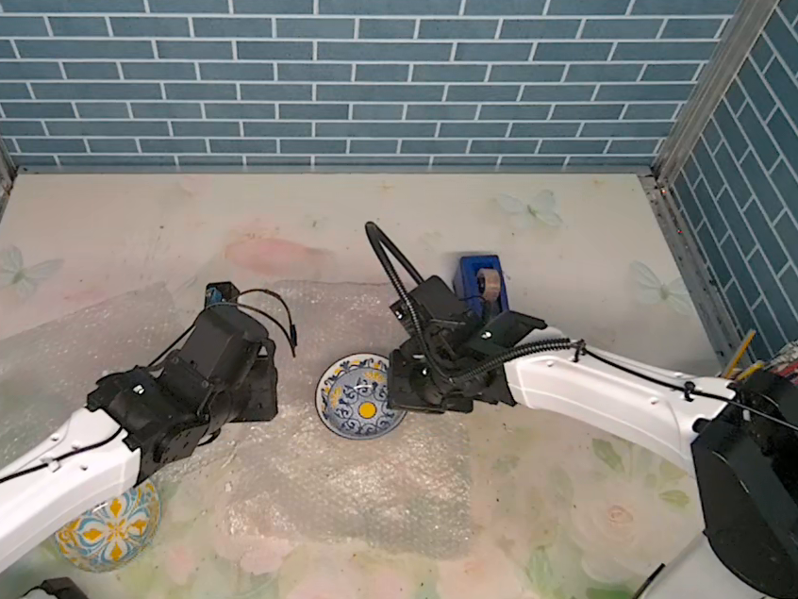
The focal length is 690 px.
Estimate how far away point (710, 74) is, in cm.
110.8
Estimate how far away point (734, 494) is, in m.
0.454
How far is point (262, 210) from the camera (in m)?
1.183
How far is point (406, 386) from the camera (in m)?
0.803
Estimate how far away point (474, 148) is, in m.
1.244
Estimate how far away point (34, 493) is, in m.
0.485
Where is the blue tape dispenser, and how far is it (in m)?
(470, 266), 1.025 m
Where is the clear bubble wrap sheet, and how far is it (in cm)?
(8, 370), 98.1 cm
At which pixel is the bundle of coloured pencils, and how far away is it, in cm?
(738, 369), 85.4 cm
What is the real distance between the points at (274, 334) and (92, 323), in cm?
48.0
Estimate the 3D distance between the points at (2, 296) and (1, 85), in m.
0.342
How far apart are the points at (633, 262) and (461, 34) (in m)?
0.458
